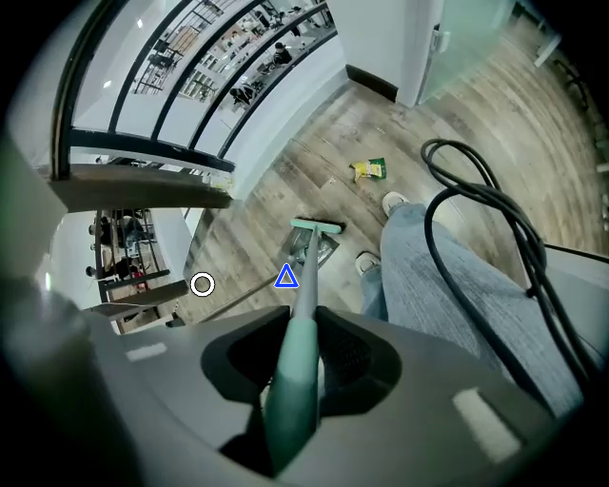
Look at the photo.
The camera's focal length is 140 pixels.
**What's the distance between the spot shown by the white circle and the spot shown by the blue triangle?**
114.3 cm

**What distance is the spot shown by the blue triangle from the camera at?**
86.2 cm

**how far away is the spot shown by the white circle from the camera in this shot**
133.6 cm

